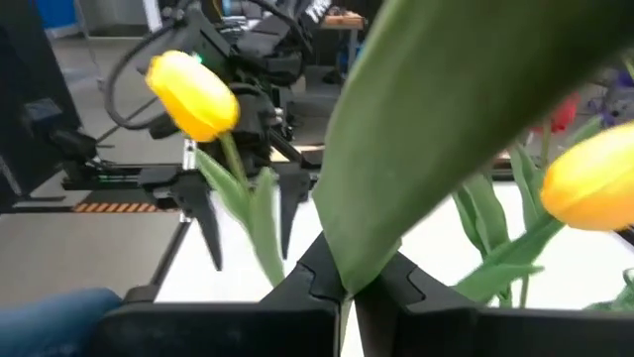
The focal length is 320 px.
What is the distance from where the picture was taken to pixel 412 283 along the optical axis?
0.215 ft

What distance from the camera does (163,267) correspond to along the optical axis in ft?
1.488

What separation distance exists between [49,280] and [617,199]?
199.8cm

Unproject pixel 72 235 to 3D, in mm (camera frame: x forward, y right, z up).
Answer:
(1759, -1362, -305)

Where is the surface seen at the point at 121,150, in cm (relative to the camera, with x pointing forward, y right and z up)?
(267.3, -165.6, 25.3)

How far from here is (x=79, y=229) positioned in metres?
1.800

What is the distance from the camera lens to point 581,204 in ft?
0.372

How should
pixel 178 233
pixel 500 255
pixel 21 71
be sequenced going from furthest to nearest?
1. pixel 21 71
2. pixel 178 233
3. pixel 500 255

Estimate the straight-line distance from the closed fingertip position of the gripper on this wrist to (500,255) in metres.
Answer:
0.082

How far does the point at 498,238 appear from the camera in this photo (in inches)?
6.19

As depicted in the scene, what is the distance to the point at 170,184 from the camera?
0.288m

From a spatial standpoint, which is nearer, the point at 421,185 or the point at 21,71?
the point at 421,185

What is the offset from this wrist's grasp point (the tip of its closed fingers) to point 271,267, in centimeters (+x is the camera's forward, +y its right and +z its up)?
(7.2, -3.7, -3.0)

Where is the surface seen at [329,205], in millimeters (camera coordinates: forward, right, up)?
(80, 3, -6)

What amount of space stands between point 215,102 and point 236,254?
0.356 meters

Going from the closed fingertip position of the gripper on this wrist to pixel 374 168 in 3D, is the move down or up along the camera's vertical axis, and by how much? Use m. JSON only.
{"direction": "up", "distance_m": 0.021}

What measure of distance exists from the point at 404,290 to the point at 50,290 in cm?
191.1

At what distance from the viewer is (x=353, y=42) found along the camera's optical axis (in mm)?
2501

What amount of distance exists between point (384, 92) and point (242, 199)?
0.141 meters

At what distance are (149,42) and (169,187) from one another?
13.2 cm

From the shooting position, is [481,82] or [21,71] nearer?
[481,82]

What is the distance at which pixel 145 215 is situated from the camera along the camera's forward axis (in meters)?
1.906

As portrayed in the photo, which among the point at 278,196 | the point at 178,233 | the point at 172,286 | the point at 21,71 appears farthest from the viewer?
the point at 21,71

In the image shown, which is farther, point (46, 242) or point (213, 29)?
point (46, 242)

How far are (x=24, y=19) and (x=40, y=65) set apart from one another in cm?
28.4

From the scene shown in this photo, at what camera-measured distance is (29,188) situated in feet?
6.860

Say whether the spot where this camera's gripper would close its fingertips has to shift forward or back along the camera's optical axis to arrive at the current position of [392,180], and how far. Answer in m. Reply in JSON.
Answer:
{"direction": "back", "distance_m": 0.047}
